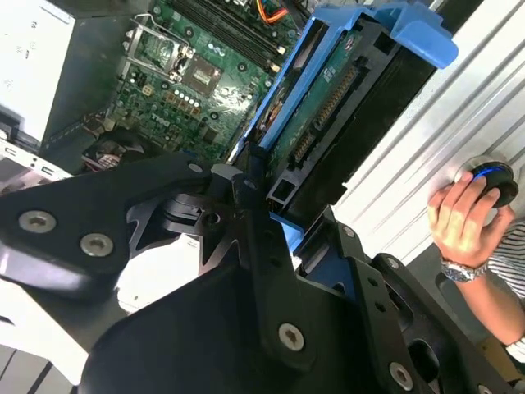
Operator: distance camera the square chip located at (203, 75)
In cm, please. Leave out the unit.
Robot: 41.7
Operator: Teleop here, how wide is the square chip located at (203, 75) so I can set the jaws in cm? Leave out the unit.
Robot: 4.2
